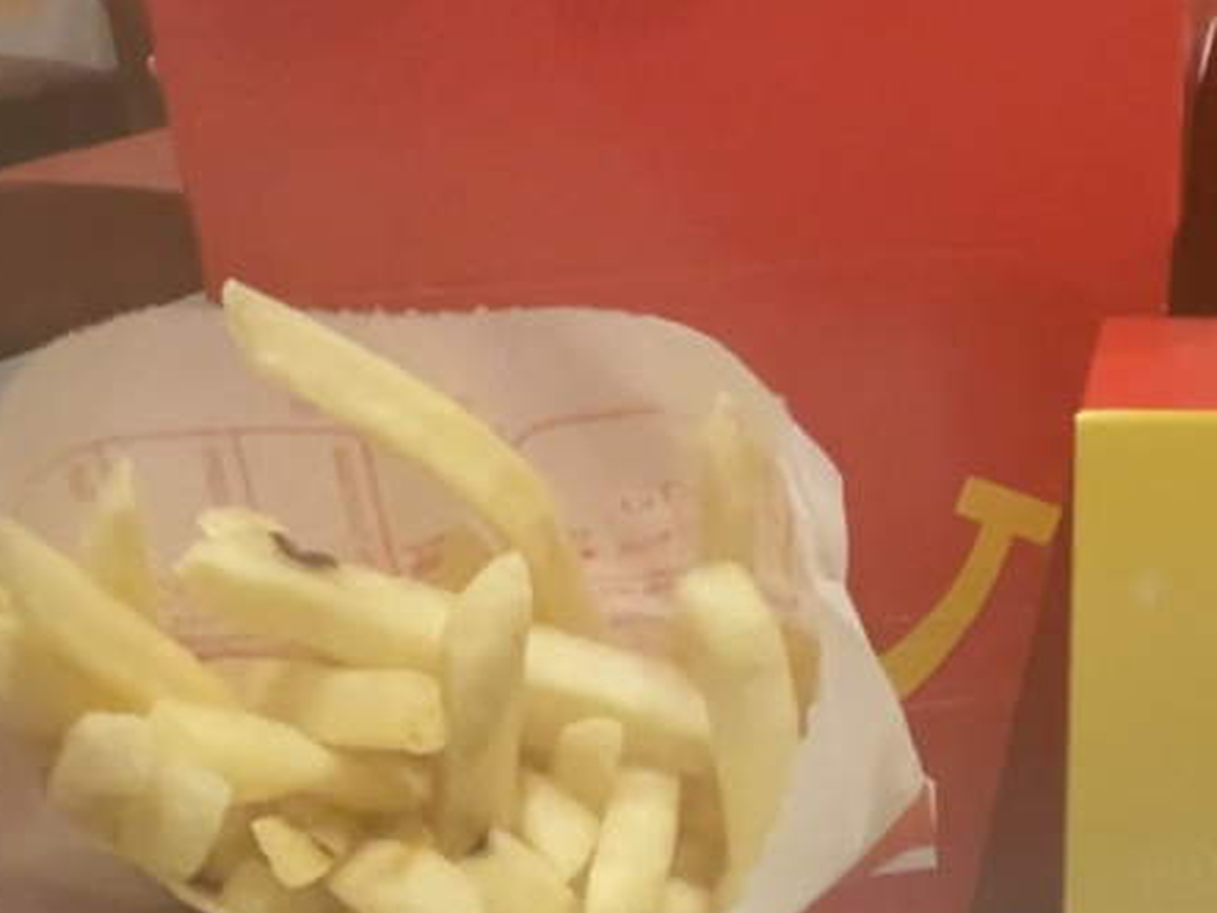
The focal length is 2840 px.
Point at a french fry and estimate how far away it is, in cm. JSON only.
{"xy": [418, 644], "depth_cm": 28.2}
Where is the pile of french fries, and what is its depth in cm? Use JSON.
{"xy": [396, 699], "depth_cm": 27.7}
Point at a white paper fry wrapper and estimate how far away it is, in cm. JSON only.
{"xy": [396, 525], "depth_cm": 31.6}
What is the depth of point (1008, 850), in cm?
40.6
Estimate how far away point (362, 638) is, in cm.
28.2
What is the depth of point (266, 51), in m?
0.362
